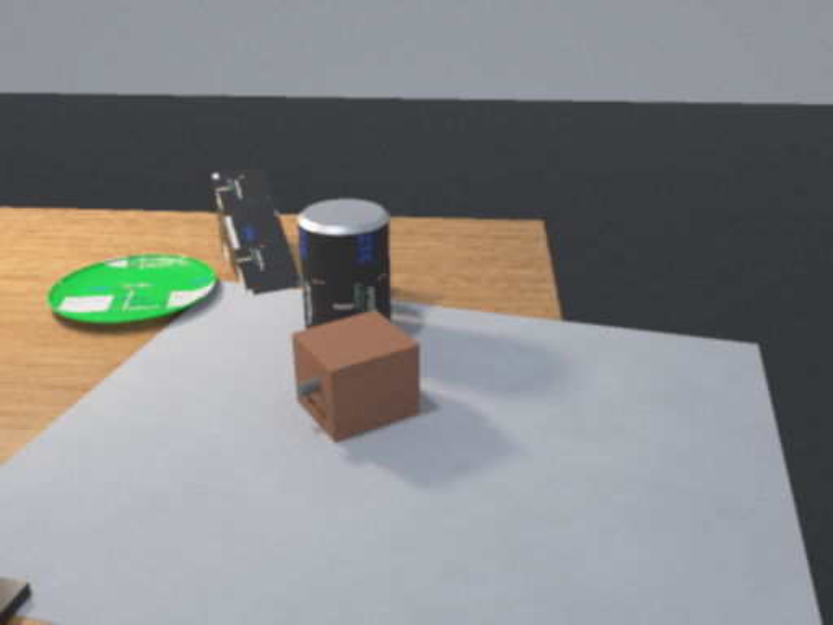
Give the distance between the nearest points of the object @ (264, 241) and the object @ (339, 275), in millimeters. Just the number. 72
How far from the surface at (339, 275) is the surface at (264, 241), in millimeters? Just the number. 195
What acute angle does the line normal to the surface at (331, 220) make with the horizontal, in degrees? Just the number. 88
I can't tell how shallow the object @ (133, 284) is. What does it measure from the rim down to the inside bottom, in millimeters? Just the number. 9
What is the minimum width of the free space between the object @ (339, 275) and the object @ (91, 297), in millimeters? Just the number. 109
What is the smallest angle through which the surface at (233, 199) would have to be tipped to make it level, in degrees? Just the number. 34
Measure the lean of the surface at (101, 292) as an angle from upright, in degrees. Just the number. 90
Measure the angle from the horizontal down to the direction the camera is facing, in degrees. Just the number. 27
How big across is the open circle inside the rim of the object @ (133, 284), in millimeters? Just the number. 148
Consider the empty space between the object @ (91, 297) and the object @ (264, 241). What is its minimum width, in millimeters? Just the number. 22
